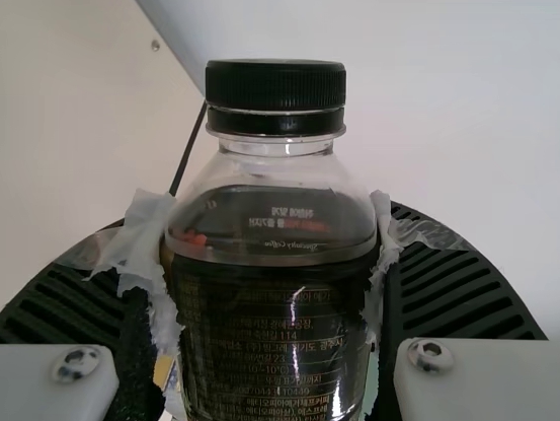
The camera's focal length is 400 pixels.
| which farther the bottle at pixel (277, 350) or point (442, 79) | Point (442, 79). |
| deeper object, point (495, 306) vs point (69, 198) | Point (69, 198). |
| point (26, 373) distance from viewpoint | 67 mm. |
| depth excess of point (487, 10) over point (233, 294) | 323 mm. |
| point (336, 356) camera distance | 97 mm. |
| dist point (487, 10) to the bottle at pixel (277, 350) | 466 mm. |
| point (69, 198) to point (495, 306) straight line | 521 mm. |
